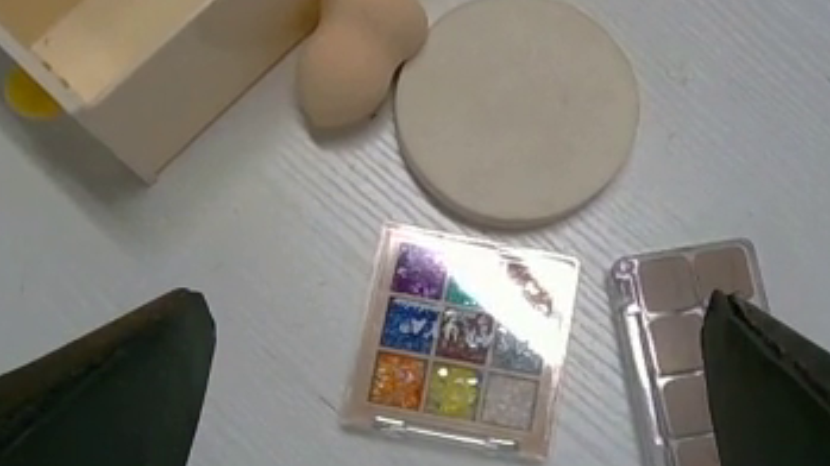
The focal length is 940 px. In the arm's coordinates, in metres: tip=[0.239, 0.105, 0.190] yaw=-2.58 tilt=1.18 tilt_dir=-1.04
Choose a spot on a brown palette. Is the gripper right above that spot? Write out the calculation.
Brown palette: pixel (662, 291)
Where the gripper would land: (436, 409)
Error right in the image ~ 0.078 m
Error up in the image ~ 0.041 m
Image right, in the arm's axes = (cos(yaw), sin(yaw)) = (cos(-2.58), sin(-2.58)) = (-0.846, -0.533)
Image up, in the arm's axes = (-sin(yaw), cos(yaw)) = (0.533, -0.846)
Move = error right * image right + error up * image up = 0.078 * (-0.846, -0.533) + 0.041 * (0.533, -0.846) = (-0.044, -0.076) m
New position = tip + move = (0.239, 0.105) + (-0.044, -0.076) = (0.195, 0.029) m
Distance to move = sqrt((-0.044)**2 + (-0.076)**2) = 0.088 m
Lined up (within 0.02 m)? 0.088 >= 0.02, so no
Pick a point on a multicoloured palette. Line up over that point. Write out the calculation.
Multicoloured palette: pixel (464, 338)
Where the gripper would land: (436, 409)
Error right in the image ~ 0.009 m
Error up in the image ~ 0.024 m
Image right, in the arm's axes = (cos(yaw), sin(yaw)) = (cos(-2.58), sin(-2.58)) = (-0.846, -0.533)
Image up, in the arm's axes = (-sin(yaw), cos(yaw)) = (0.533, -0.846)
Move = error right * image right + error up * image up = 0.009 * (-0.846, -0.533) + 0.024 * (0.533, -0.846) = (0.005, -0.025) m
New position = tip + move = (0.239, 0.105) + (0.005, -0.025) = (0.244, 0.080) m
Distance to move = sqrt(0.005**2 + (-0.025)**2) = 0.025 m
Already lined up (within 0.02 m)? 0.025 >= 0.02, so no
